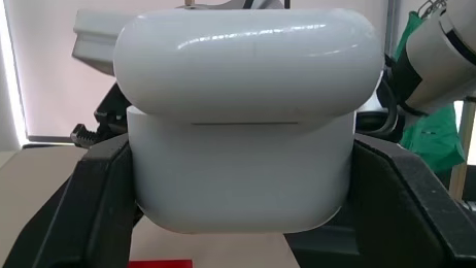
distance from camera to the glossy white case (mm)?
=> Approx. 79 mm
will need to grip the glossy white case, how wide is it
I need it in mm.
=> Approx. 48 mm
